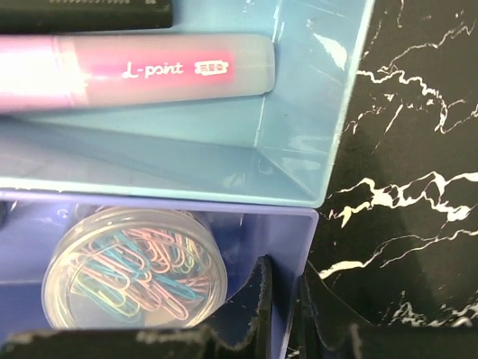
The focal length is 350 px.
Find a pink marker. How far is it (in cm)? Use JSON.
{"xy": [47, 72], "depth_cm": 11.7}
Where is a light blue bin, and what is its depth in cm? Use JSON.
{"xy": [261, 149], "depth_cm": 16.1}
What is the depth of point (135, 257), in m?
0.130
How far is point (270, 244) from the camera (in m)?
0.146
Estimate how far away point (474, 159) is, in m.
0.238
